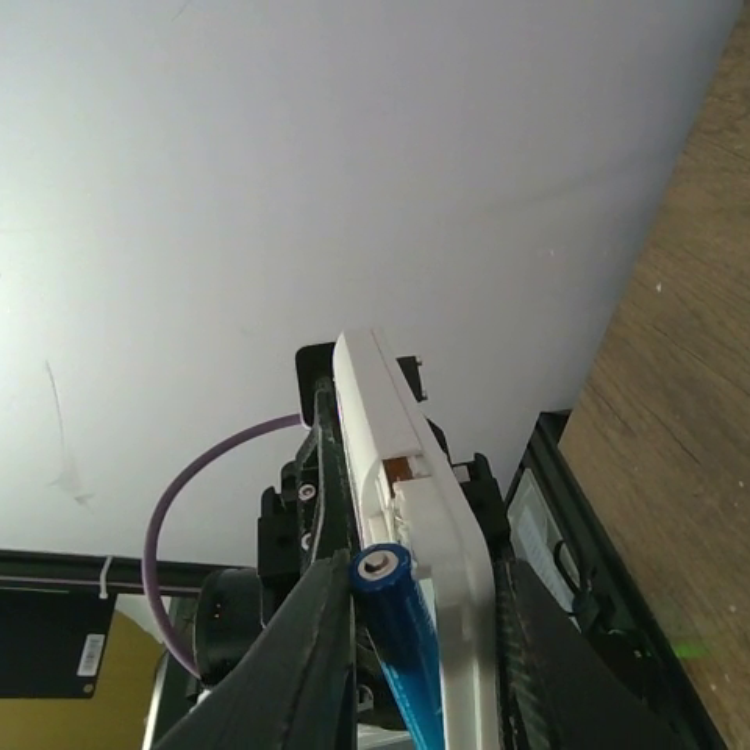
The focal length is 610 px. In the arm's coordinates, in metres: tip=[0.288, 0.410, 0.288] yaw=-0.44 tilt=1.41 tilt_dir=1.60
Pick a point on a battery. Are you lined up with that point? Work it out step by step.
Battery: at (403, 641)
Spot straight below the gripper: (450, 594)
Offset right in the picture: about -0.003 m
Offset up in the picture: about -0.007 m
Picture right, in the arm's axes = (cos(yaw), sin(yaw)) = (cos(-0.44), sin(-0.44)) = (0.905, -0.426)
Picture up, in the arm's axes = (-sin(yaw), cos(yaw)) = (0.426, 0.905)
Move = offset right * picture right + offset up * picture up = -0.003 * (0.905, -0.426) + (-0.007) * (0.426, 0.905) = (-0.006, -0.005) m
New position = tip + move = (0.288, 0.410) + (-0.006, -0.005) = (0.282, 0.405) m
Distance to move = sqrt((-0.006)^2 + (-0.005)^2) = 0.008 m
Lined up (within 0.02 m)? 0.008 < 0.02, so yes
